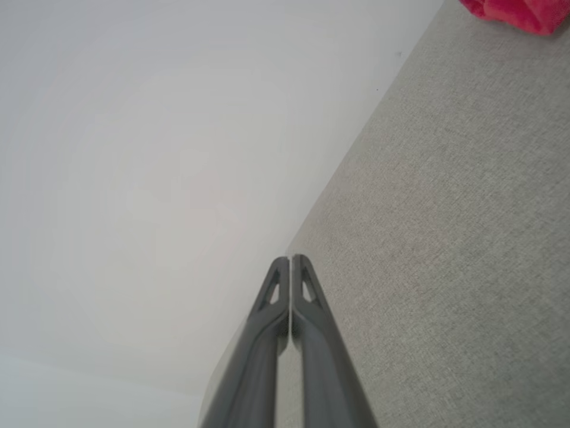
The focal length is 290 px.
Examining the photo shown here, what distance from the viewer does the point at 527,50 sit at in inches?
7.56

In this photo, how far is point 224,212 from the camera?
2.179 feet

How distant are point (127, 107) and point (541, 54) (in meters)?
0.562

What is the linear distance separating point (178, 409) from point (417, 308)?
1.172 meters

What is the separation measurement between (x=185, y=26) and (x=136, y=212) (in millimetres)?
375

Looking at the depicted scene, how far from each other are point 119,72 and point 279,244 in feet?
1.545

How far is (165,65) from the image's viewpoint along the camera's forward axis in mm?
493

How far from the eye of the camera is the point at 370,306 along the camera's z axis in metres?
0.230

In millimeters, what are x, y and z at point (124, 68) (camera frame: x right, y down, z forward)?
(-267, -241, 483)

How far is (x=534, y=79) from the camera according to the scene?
0.178 metres

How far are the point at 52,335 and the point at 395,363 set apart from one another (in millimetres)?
956

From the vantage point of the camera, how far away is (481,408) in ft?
0.461

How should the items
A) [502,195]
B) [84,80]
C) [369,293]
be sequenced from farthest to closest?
1. [84,80]
2. [369,293]
3. [502,195]

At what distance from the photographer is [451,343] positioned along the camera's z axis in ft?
0.537

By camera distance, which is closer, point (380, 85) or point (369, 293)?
point (369, 293)

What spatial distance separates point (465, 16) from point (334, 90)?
0.938 ft

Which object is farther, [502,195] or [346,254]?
[346,254]

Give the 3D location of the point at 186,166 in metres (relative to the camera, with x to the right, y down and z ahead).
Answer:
(-0.199, -0.096, 0.595)

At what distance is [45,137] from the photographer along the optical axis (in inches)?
20.05

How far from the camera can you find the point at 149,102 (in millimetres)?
521

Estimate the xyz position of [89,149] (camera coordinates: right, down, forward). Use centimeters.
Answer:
(-36.1, -11.9, 54.0)

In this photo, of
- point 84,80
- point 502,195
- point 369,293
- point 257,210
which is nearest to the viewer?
point 502,195

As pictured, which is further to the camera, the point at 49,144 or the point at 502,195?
the point at 49,144
